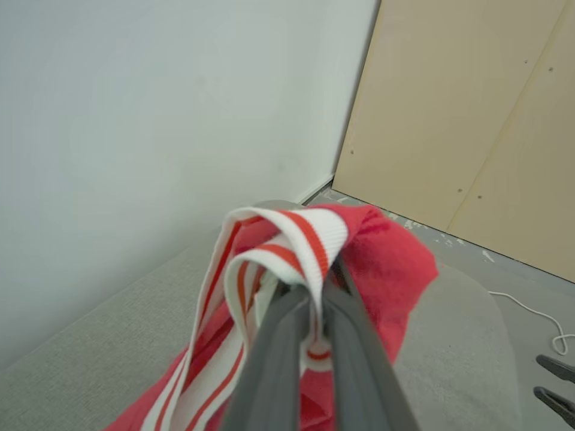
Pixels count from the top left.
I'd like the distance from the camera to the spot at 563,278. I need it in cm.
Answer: The estimated depth of the spot at 563,278 from the camera is 111 centimetres.
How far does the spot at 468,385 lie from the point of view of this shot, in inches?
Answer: The spot at 468,385 appears at a camera distance of 13 inches.
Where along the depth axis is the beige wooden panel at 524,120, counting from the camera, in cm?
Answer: In camera coordinates, the beige wooden panel at 524,120 has a depth of 91 centimetres.
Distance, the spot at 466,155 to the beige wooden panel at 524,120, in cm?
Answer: The distance from the spot at 466,155 to the beige wooden panel at 524,120 is 21 centimetres.
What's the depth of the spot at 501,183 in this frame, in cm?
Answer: The spot at 501,183 has a depth from the camera of 104 centimetres.
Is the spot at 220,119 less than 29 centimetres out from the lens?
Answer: no
